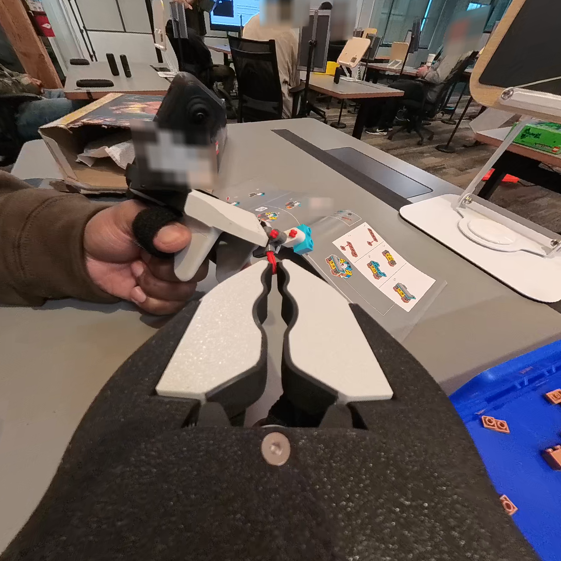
Does the point at (345,202) fall at a range of less than 20 cm from the camera? True or false?
=> False
camera distance: the point at (435,322) less than the point at (91,212)? True or false?
=> False
What distance is the point at (299,532) from the camera at? Tell me briefly.
=> 4.1 cm from the camera.
